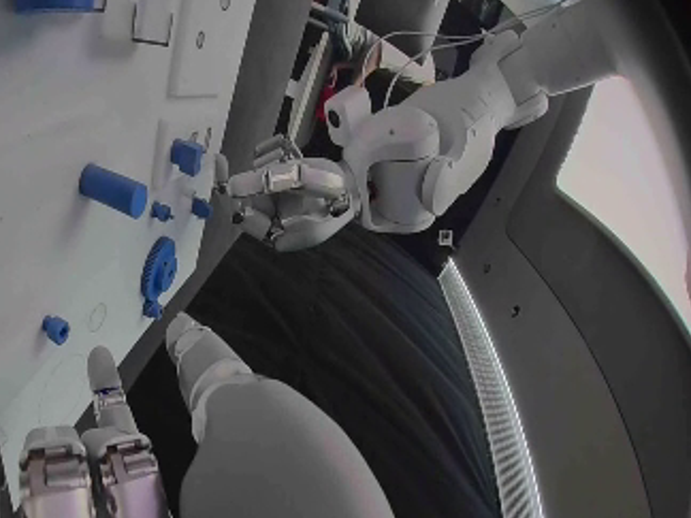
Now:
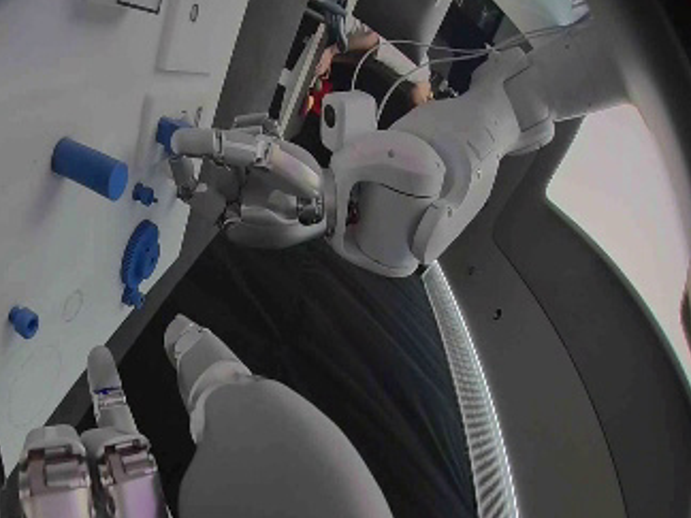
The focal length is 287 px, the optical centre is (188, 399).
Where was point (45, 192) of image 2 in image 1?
[74, 213]
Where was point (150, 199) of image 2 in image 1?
[167, 216]
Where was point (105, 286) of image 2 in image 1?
[127, 299]
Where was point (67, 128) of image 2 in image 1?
[92, 155]
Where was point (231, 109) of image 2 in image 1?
[239, 127]
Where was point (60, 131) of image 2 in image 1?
[86, 157]
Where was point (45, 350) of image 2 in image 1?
[74, 358]
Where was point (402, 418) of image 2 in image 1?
[422, 422]
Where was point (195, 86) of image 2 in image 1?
[204, 108]
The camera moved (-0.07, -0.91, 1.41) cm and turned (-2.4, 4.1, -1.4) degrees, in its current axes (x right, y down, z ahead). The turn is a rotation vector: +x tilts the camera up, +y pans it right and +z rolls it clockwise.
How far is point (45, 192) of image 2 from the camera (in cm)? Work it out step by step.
In image 1: (74, 213)
Lens distortion: too large to triangulate
Depth ≈ 12.3 cm
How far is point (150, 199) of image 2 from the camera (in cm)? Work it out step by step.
In image 1: (167, 216)
Lens distortion: too large to triangulate
Depth ≈ 22.9 cm
